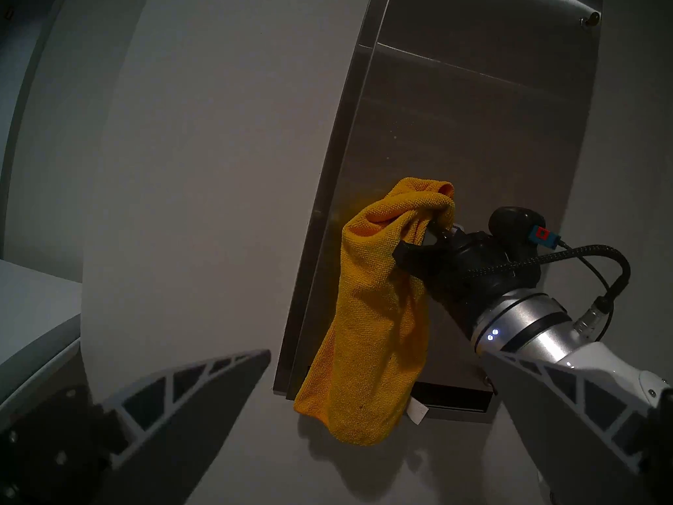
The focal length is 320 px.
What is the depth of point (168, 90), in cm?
34.3
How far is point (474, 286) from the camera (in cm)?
25.4
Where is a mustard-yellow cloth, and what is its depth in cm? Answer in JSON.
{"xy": [368, 362], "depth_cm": 31.6}
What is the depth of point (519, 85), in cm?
36.8
